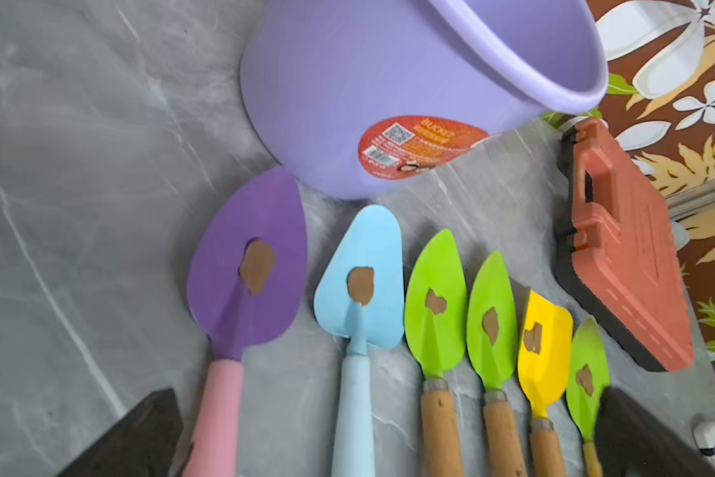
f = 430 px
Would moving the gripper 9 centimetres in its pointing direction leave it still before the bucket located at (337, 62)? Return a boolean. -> true
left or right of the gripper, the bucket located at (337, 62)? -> left
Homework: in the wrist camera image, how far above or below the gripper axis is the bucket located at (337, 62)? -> 3.8 centimetres up
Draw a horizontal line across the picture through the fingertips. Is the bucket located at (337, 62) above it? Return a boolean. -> true
